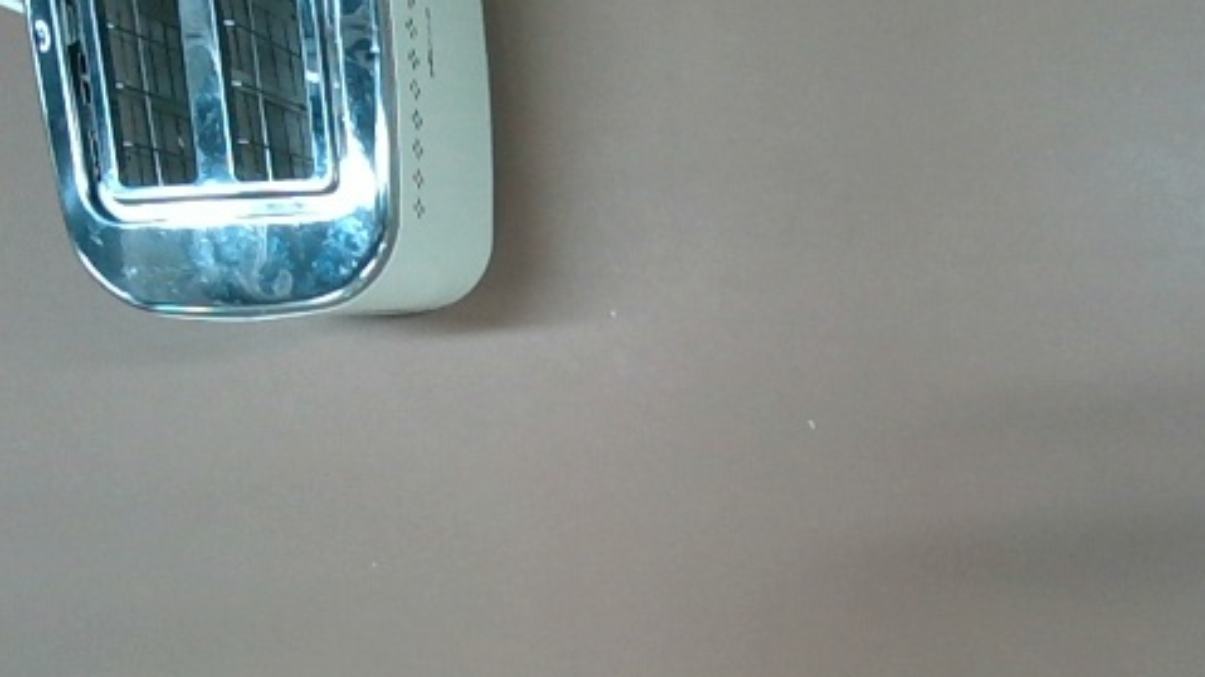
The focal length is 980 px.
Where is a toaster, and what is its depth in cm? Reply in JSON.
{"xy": [262, 59], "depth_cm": 45.5}
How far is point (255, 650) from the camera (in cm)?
64.0
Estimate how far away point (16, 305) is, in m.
0.61
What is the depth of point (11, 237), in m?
0.60
